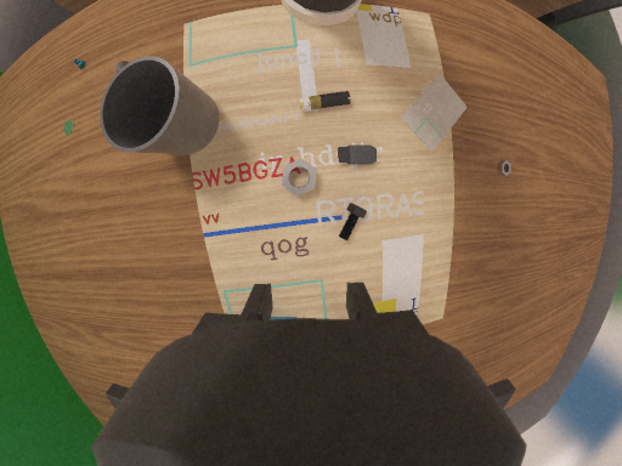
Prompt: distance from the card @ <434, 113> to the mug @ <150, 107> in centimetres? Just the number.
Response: 30.4

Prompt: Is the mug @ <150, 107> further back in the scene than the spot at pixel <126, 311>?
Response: No.

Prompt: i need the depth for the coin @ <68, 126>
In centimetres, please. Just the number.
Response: 19.8

